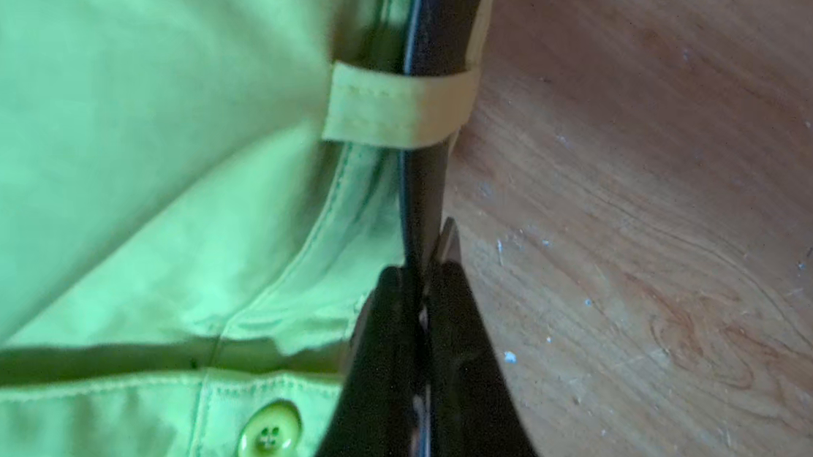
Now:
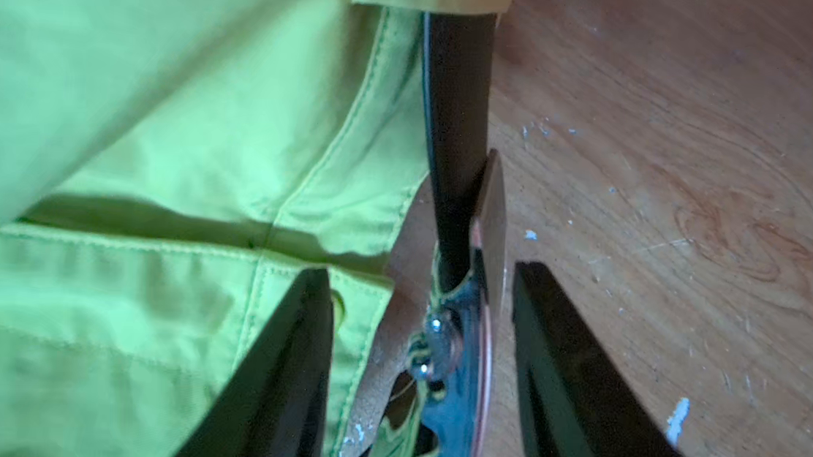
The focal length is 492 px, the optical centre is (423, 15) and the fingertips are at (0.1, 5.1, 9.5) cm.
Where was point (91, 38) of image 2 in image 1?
[36, 191]
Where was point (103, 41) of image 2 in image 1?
[50, 194]
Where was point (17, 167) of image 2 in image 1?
out of view
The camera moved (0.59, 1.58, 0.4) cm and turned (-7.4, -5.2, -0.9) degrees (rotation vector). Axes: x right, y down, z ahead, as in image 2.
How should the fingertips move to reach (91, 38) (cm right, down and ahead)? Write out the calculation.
Match in image 1: (36, 191)
Lens distortion: small, but non-square pixels can throw off triangulation
Depth ≈ 8.5 cm
Right of the camera = (x − centre x) × depth ÷ focal length = (91 − 423) × 8.5 ÷ 492 = -5.7 cm
Down from the camera = (y − centre y) × depth ÷ focal length = (38 − 15) × 8.5 ÷ 492 = 0.4 cm
Offset = (right, down, depth) − fingertips = (-5.7, 0.4, 8.5) − (0.1, 5.1, 9.5) = (-5.8, -4.7, -1.0) cm
Between the fingers? no
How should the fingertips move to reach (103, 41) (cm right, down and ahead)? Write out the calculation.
Match in image 1: (50, 194)
Lens distortion: small, but non-square pixels can throw off triangulation
Depth ≈ 8.6 cm
Right of the camera = (x − centre x) × depth ÷ focal length = (103 − 423) × 8.6 ÷ 492 = -5.6 cm
Down from the camera = (y − centre y) × depth ÷ focal length = (41 − 15) × 8.6 ÷ 492 = 0.5 cm
Offset = (right, down, depth) − fingertips = (-5.6, 0.5, 8.6) − (0.1, 5.1, 9.5) = (-5.7, -4.6, -0.9) cm
Between the fingers? no
